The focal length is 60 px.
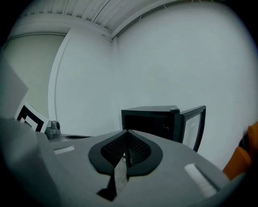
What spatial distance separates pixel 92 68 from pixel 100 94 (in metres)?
0.48

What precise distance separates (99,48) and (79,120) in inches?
55.06

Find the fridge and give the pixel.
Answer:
[155,121]

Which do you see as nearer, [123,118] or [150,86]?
[123,118]

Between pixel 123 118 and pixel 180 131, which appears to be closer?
pixel 180 131

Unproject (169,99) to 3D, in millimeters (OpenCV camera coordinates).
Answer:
(432, -27, 584)

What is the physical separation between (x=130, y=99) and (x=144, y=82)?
32.6cm

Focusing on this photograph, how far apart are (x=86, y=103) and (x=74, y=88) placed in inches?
11.57

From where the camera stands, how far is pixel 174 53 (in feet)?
1.55

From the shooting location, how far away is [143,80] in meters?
0.77

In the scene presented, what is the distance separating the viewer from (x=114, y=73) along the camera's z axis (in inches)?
43.52

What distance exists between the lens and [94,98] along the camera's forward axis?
89.7 centimetres

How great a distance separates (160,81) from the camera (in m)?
0.64

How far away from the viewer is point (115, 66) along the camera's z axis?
1.10m

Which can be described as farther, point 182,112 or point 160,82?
point 160,82

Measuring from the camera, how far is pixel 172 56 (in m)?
0.51

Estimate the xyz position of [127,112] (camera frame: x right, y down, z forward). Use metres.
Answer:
(-0.012, 0.072, 0.432)

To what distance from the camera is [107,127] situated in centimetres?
101.4
